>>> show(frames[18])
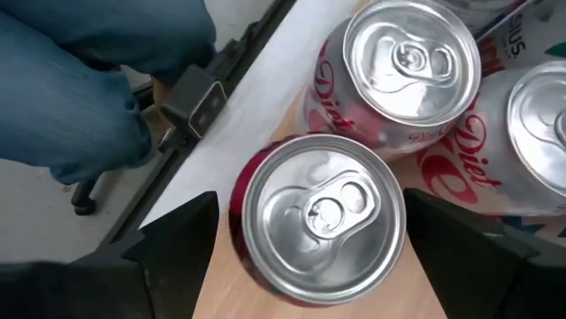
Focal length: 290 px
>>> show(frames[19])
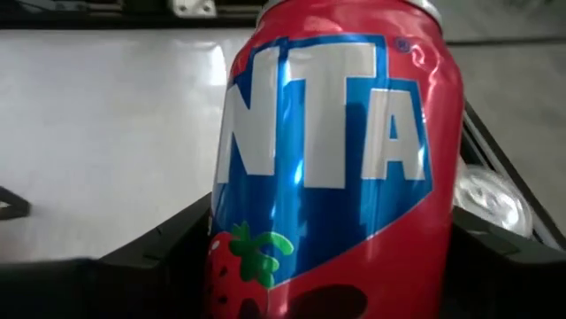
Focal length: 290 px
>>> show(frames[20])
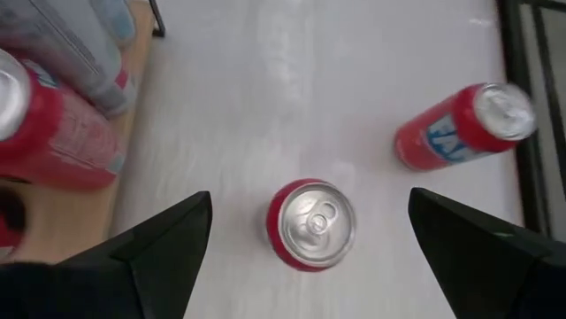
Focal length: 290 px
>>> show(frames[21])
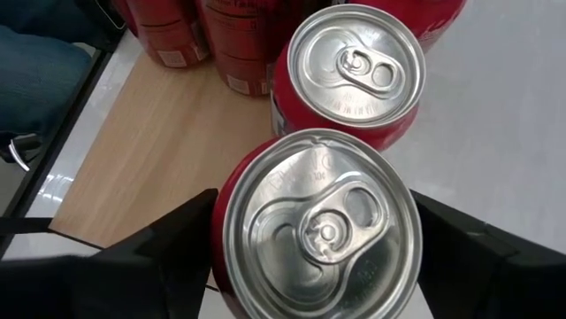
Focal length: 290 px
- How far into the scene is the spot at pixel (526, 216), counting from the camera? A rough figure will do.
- ~26 cm
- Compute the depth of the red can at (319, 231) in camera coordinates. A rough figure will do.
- ~8 cm
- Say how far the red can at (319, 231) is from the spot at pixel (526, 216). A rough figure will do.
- ~29 cm
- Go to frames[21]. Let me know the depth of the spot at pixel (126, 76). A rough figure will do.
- ~28 cm
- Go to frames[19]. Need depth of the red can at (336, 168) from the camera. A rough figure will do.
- ~6 cm
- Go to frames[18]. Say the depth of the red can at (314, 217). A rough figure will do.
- ~9 cm
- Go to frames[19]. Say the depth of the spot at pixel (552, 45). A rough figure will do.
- ~229 cm
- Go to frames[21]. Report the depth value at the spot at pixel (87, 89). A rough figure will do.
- ~28 cm
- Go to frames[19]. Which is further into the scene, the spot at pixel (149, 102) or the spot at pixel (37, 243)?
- the spot at pixel (149, 102)
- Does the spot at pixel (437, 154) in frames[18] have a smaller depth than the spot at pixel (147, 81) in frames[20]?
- yes
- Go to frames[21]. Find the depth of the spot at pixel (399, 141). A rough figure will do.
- ~28 cm
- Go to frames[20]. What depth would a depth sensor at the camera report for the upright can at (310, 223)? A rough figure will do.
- ~19 cm
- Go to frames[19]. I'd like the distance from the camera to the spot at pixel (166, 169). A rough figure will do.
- ~29 cm
